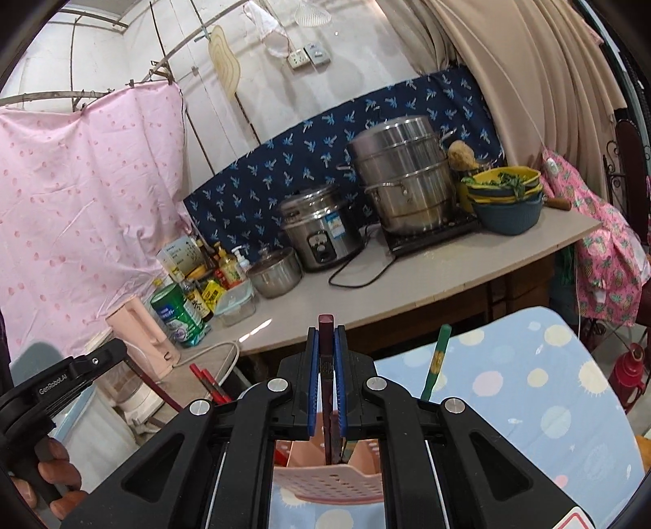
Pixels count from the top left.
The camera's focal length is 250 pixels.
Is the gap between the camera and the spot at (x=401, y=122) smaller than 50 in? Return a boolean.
true
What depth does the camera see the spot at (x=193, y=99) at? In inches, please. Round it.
Somewhere near 37 in.
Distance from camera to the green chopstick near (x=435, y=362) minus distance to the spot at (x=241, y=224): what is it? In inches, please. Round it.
Depth difference is -38 in.
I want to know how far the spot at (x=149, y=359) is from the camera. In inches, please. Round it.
It's roughly 22 in from the lens.
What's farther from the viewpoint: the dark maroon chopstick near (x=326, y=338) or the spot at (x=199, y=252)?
I think the spot at (x=199, y=252).
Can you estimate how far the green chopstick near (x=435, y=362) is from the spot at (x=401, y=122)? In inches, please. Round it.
23 in or so.
